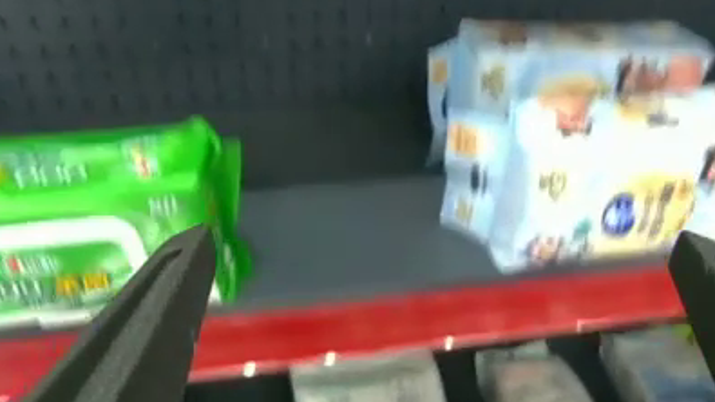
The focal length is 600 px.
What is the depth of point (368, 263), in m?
0.419
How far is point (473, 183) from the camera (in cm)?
42.5
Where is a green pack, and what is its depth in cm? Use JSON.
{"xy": [33, 239], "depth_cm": 30.4}
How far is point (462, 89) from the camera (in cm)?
48.5
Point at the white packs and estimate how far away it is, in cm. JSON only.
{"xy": [621, 167], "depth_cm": 38.3}
